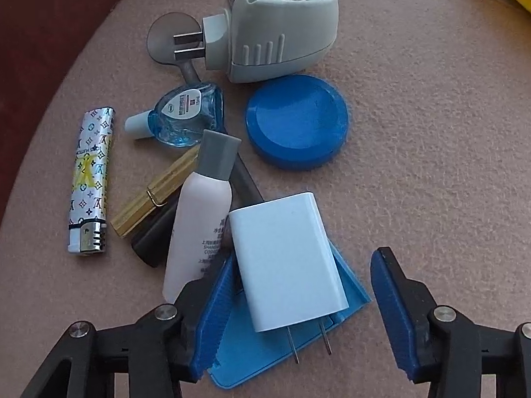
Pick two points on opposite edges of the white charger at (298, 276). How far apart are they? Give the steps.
Physical span ~ 3.4 cm
Edge pixels: (244, 291), (337, 267)
Span in the image = sqrt((337 - 244)**2 + (291 - 267)**2) = 96 px
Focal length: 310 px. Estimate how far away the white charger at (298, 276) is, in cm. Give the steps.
Depth = focal length * physical span / span in the image = 310 * 3.4 / 96 = 11.0 cm
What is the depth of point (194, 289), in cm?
8.7
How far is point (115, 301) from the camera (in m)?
0.12
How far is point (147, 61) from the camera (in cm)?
17.0
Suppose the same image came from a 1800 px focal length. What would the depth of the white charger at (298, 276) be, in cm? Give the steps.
Depth = focal length * physical span / span in the image = 1800 * 3.4 / 96 = 63.8 cm
